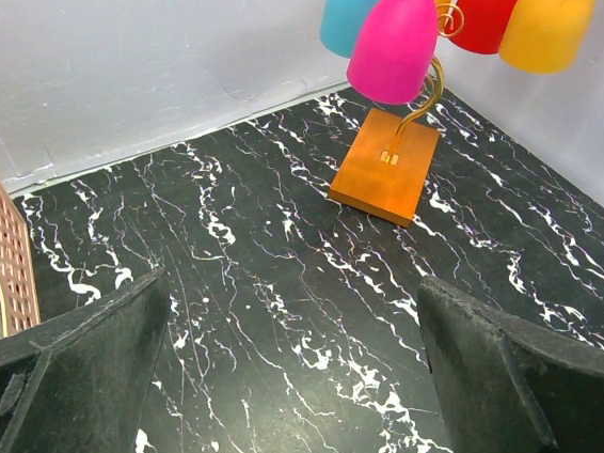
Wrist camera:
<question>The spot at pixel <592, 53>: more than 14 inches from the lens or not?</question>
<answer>Yep.</answer>
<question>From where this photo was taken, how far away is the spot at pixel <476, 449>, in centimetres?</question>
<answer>10 centimetres.</answer>
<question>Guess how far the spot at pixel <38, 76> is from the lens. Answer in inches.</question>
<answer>19 inches.</answer>
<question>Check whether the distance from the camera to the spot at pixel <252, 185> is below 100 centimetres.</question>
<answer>Yep.</answer>
